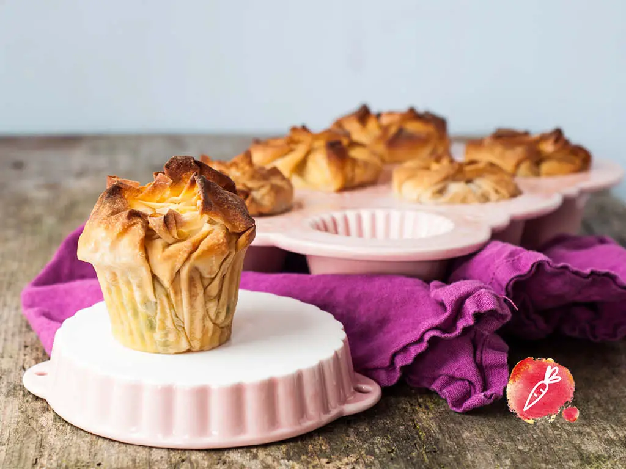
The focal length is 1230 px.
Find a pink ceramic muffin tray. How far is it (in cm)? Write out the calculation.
Pixel: (419, 225)
Opposite edges: (250, 247), (623, 175)
Apparent span = sqrt((623 - 250)**2 + (247 - 175)**2) = 380 px
Physical span ~ 21.5 cm
Distance from the camera = focal length * physical span / apparent span = 1230 * 21.5 / 380 = 69.6 cm
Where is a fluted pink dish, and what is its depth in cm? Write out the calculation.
Pixel: (206, 385)
Opposite edges: (28, 388), (371, 380)
Apparent span = sqrt((371 - 28)**2 + (388 - 380)**2) = 343 px
Physical span ~ 14.4 cm
Distance from the camera = focal length * physical span / apparent span = 1230 * 14.4 / 343 = 51.6 cm
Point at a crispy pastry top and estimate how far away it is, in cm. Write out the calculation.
Pixel: (164, 214)
Opposite edges: (83, 231), (238, 198)
Apparent span = sqrt((238 - 83)**2 + (231 - 198)**2) = 158 px
Physical span ~ 6.7 cm
Distance from the camera = focal length * physical span / apparent span = 1230 * 6.7 / 158 = 52.2 cm
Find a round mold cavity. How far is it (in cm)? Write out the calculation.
Pixel: (383, 224)
Opposite edges: (309, 223), (453, 225)
Apparent span = sqrt((453 - 309)**2 + (225 - 223)**2) = 144 px
Physical span ~ 8.2 cm
Distance from the camera = focal length * physical span / apparent span = 1230 * 8.2 / 144 = 70.0 cm
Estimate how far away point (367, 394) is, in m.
0.55
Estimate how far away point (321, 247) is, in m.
0.61
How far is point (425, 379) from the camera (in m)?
0.56
